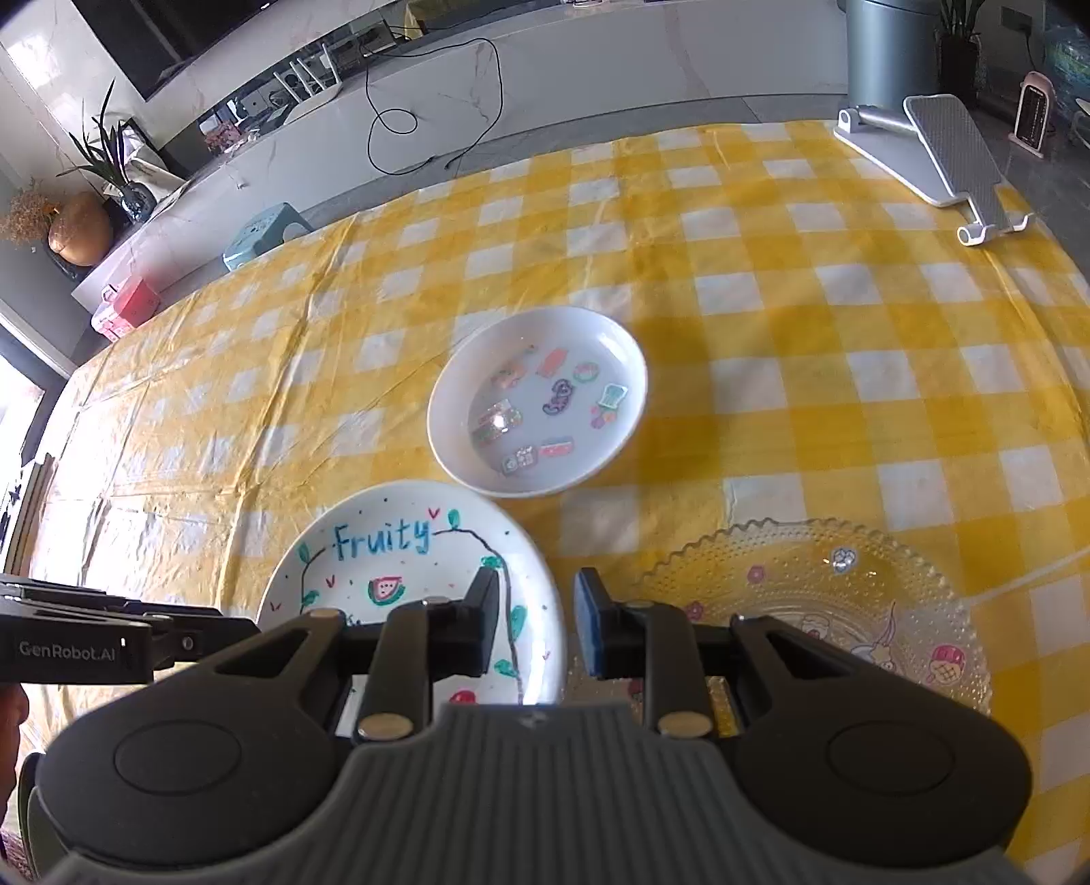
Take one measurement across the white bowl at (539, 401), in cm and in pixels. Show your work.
Actual size ≈ 9.8 cm
Edge pixels: (426, 428), (648, 376)
Size in the image = √((648 - 426)² + (428 - 376)²) = 228 px
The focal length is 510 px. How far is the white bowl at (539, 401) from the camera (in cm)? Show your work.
Depth = focal length × actual size / size in the image = 510 × 9.8 / 228 = 21.9 cm
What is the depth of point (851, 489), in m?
0.17
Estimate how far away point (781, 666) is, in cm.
6.7
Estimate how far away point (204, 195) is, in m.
1.29
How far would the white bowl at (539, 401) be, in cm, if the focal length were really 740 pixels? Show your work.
Depth = focal length × actual size / size in the image = 740 × 9.8 / 228 = 31.8 cm
